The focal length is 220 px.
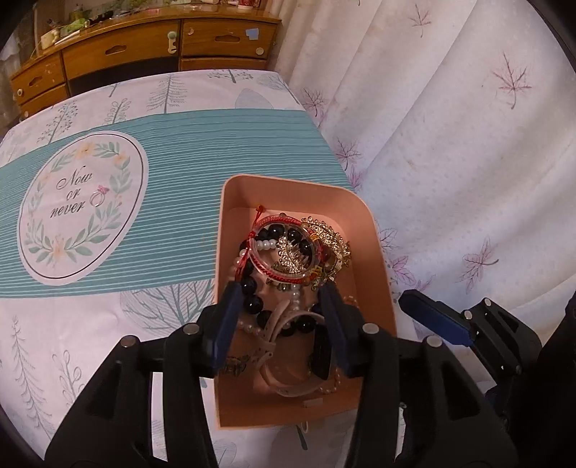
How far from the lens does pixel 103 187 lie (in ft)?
0.570

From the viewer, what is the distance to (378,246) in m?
0.170

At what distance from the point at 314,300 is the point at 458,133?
0.267 metres

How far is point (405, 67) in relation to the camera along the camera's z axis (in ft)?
0.862

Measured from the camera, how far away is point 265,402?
0.127 m

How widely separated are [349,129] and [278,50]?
1.563ft

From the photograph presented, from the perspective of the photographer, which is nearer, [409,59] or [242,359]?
[242,359]

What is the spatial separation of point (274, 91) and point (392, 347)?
0.392 m

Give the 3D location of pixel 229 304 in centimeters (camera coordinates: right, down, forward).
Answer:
(-2.4, 3.5, 9.2)

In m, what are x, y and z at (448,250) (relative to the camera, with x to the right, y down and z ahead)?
(0.266, 0.040, 0.279)

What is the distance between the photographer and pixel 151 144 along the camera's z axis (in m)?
0.215

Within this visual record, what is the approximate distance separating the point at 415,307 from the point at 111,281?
0.747ft

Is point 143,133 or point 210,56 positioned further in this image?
point 210,56

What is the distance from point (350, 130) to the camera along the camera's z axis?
439 millimetres

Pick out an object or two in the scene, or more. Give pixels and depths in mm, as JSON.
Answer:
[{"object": "tray", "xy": [375, 259], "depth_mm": 172}]

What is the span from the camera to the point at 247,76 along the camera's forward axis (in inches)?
13.55

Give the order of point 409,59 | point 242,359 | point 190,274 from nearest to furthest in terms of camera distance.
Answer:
point 242,359, point 190,274, point 409,59

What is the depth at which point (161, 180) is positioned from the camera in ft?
0.648
